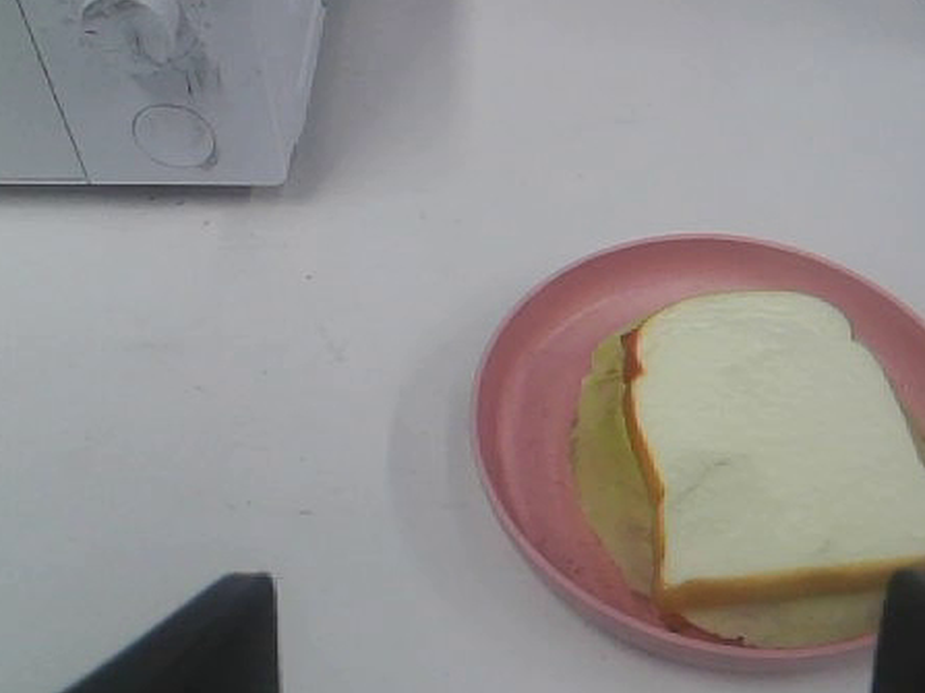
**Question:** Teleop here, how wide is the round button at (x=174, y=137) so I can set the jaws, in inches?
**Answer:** 1.4 inches.

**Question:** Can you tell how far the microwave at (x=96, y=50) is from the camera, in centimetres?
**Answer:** 44.6 centimetres.

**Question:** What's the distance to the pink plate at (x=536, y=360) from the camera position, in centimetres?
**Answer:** 45.1 centimetres.

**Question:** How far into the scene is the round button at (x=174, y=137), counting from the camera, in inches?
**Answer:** 19.0 inches.

